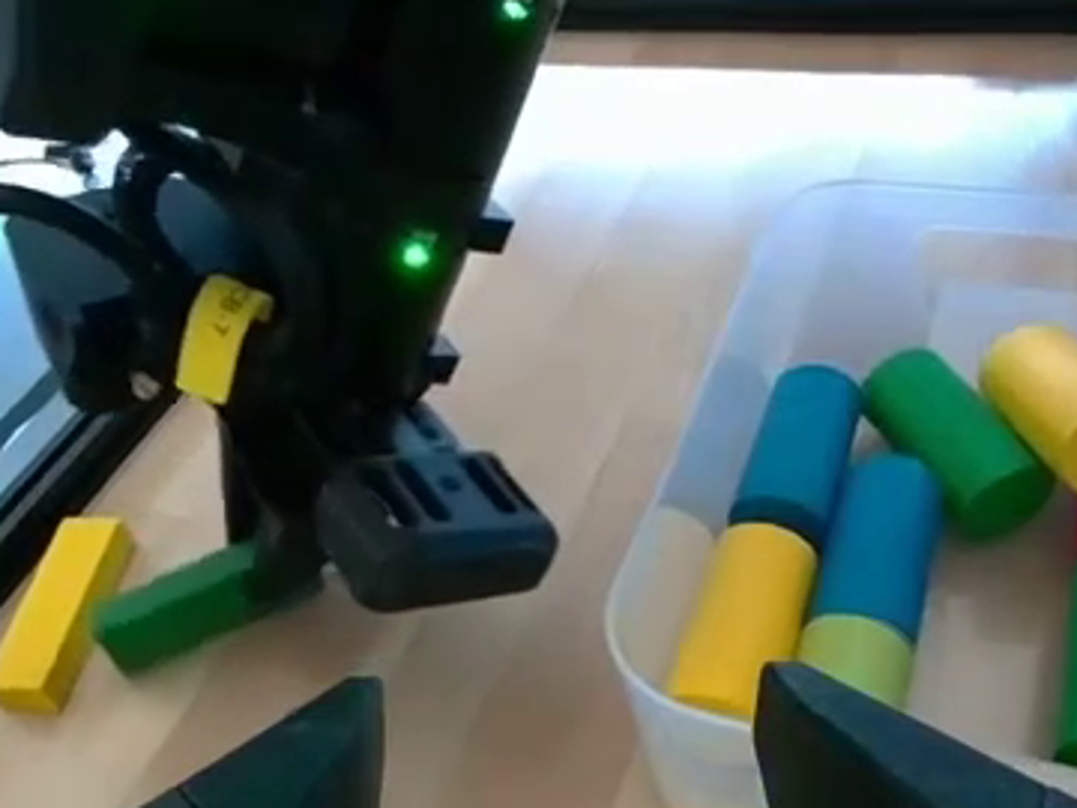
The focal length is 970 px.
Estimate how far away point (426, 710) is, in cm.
30.3
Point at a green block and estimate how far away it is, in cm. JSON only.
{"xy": [189, 606], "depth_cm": 32.0}
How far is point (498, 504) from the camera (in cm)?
24.1
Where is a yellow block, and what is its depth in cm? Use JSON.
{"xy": [43, 650], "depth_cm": 32.9}
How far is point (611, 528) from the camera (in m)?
0.336
